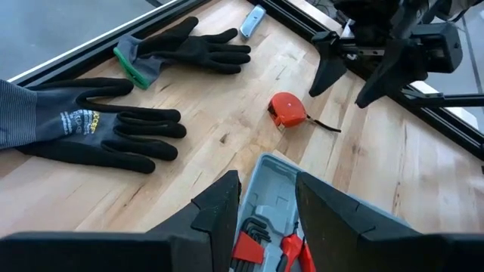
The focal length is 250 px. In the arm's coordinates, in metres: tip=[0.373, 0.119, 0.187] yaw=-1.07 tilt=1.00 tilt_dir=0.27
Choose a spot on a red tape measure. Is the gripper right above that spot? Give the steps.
Red tape measure: pixel (288, 111)
Going straight down, the gripper lands at: (193, 254)
Error right in the image ≈ 0.122 m
Error up in the image ≈ 0.215 m
Image right, in the arm's axes = (cos(yaw), sin(yaw)) = (cos(-1.07), sin(-1.07)) = (0.480, -0.877)
Image up, in the arm's axes = (-sin(yaw), cos(yaw)) = (0.877, 0.480)
Move = error right * image right + error up * image up = 0.122 * (0.480, -0.877) + 0.215 * (0.877, 0.480) = (0.247, -0.004) m
New position = tip + move = (0.373, 0.119) + (0.247, -0.004) = (0.620, 0.115) m
Length of the move = sqrt(0.247^2 + (-0.004)^2) = 0.247 m
Lined up (within 0.02 m)? 0.247 >= 0.02, so no
